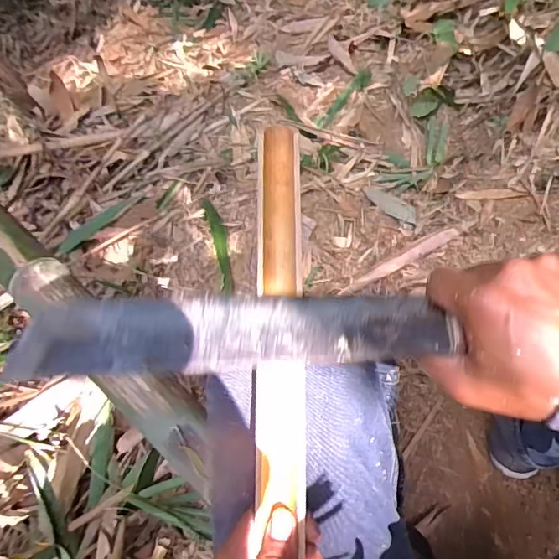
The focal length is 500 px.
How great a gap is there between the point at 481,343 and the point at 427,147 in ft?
3.73

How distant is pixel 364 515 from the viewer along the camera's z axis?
0.32 m

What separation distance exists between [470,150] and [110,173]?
103.2cm

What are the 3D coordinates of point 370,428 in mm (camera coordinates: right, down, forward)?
(63, 103, 331)

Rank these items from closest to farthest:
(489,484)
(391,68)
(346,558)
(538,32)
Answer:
(346,558) < (489,484) < (538,32) < (391,68)

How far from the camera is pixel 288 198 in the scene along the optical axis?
0.33 m

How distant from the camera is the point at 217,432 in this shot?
0.35 metres

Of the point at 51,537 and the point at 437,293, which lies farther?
the point at 51,537

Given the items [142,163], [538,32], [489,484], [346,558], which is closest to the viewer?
[346,558]

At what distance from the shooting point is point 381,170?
4.376 feet

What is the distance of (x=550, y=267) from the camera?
0.25 meters

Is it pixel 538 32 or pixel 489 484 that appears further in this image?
pixel 538 32

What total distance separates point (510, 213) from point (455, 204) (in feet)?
0.41

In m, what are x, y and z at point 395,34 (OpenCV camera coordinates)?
(0.370, -0.763, 1.605)

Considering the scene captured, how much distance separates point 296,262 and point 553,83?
907 mm

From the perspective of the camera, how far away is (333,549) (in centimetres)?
31.1

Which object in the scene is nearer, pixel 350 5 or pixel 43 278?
pixel 43 278

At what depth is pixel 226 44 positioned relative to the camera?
226.1 cm

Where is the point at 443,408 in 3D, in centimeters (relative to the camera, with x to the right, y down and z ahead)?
(25.9, 20.4, 74.6)

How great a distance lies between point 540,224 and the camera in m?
0.87

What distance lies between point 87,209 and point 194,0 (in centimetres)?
162.5

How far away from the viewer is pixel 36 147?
1827 millimetres

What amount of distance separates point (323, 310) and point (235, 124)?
5.130ft
